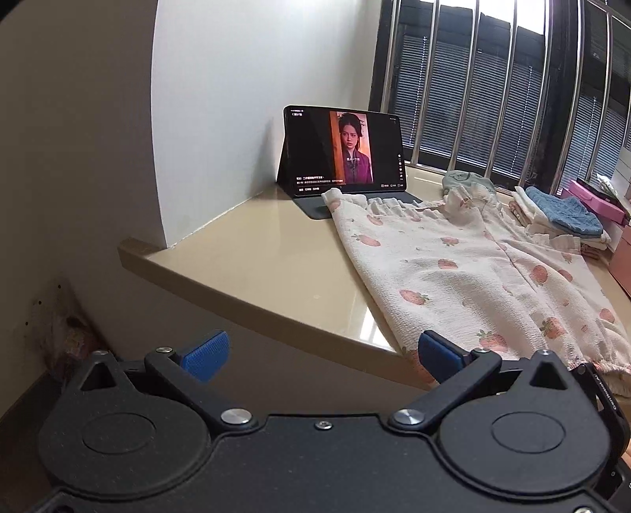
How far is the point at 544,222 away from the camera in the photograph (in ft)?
1.791

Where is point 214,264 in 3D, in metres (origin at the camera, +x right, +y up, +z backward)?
(-0.146, -0.004, -0.368)

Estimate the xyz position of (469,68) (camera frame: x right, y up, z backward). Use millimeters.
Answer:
(464, 618, -709)

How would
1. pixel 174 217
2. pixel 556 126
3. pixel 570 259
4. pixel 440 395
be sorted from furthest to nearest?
pixel 556 126, pixel 570 259, pixel 174 217, pixel 440 395

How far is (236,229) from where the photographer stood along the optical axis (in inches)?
17.82

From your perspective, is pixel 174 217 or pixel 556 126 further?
pixel 556 126

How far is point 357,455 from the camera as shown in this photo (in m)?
0.048

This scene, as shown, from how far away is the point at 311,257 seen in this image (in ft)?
1.327

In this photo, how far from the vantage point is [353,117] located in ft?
1.977

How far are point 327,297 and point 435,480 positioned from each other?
29.7cm

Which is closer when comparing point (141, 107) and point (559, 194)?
point (141, 107)

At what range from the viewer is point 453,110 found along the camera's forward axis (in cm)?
85.0

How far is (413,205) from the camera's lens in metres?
0.610

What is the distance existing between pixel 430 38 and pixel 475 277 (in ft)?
2.725

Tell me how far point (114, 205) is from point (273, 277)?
287 millimetres

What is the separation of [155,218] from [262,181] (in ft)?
0.901

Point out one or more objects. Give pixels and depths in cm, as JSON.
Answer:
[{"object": "worktop", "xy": [252, 260], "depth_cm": 38.3}]

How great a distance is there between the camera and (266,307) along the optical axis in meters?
0.311
